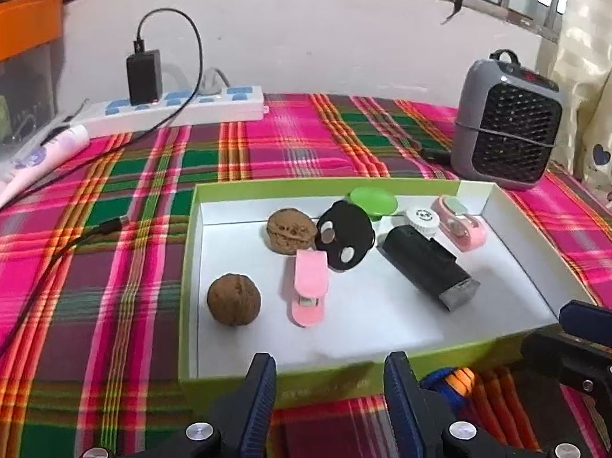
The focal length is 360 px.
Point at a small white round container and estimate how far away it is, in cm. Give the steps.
Position in the image: (423, 220)
Edges: (409, 207), (438, 231)
Apparent span = sqrt((438 - 409)^2 + (231 - 207)^2) = 38 px
Real span ≈ 2.7 cm
Depth = focal length * real span / apparent span = 360 * 2.7 / 38 = 25.6 cm
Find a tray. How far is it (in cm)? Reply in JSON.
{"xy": [324, 382], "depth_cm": 14.3}
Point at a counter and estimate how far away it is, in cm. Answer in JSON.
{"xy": [39, 342], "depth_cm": 15.9}
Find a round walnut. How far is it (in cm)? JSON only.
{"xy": [234, 298], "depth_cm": 17.4}
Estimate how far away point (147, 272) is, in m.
0.209
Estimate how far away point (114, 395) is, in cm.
14.9
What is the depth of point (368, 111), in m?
0.477
